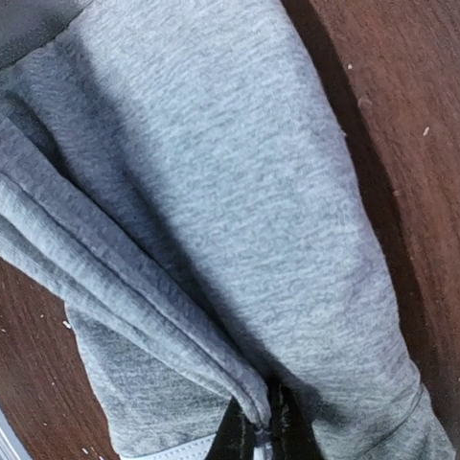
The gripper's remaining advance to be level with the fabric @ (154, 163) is 2.4 cm.
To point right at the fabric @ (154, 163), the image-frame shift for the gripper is up.
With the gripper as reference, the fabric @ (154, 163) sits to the left.
